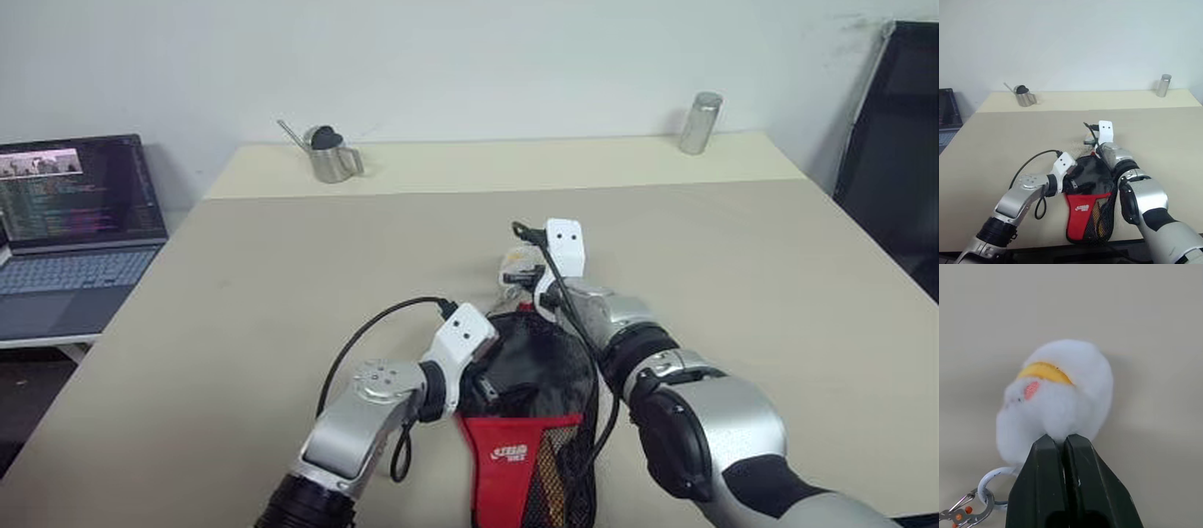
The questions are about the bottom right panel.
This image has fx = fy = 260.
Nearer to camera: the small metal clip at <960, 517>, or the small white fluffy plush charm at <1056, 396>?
The small white fluffy plush charm is nearer the lens.

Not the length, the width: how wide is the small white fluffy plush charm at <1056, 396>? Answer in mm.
Probably around 53 mm.

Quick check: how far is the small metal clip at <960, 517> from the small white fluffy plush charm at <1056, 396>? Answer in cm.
7.5 cm

